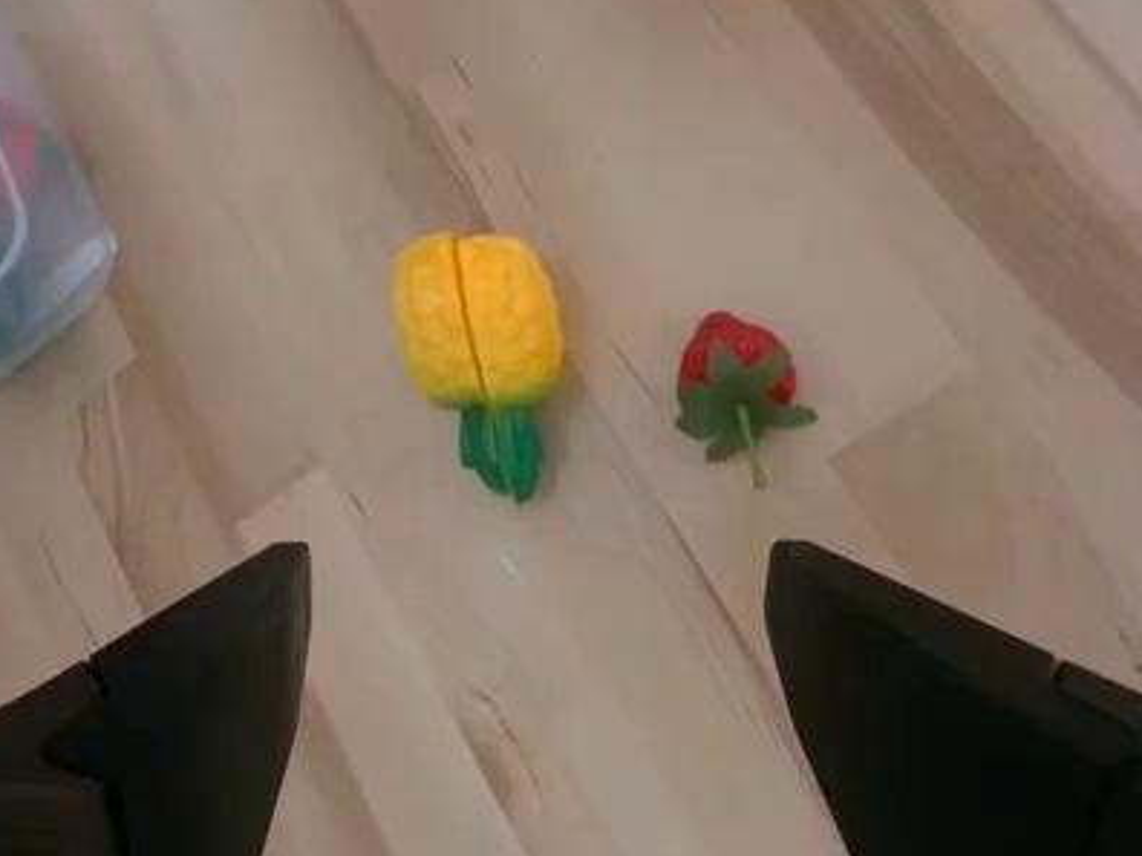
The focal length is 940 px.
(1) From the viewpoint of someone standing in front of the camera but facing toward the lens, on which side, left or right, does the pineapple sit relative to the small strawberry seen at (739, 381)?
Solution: Right.
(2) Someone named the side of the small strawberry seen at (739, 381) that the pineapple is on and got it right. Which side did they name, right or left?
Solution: Left.
